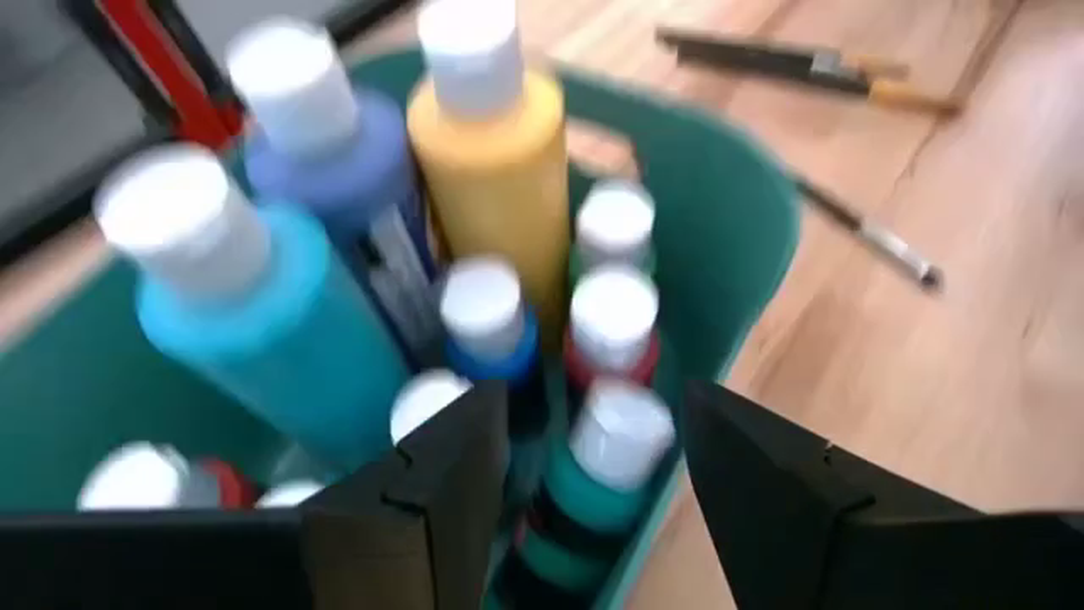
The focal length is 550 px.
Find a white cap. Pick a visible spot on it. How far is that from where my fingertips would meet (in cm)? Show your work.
Where the fingertips would meet: at (597, 405), depth ≈ 11.0 cm
White cap: at (283, 65), depth ≈ 14.1 cm
Forward = object depth - fingertip depth = 14.1 - 11.0 = 3.1 cm
Right of the fingertips ≈ -7.8 cm
Down from the fingertips ≈ -8.2 cm
Distance = sqrt(forward^2 + right^2 + down^2) = sqrt(3.1^2 + (-7.8)^2 + (-8.2)^2) = 11.7 cm
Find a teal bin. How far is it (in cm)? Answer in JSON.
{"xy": [95, 395], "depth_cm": 18.0}
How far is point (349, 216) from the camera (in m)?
0.161
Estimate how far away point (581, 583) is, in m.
0.184
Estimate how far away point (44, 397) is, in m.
0.168
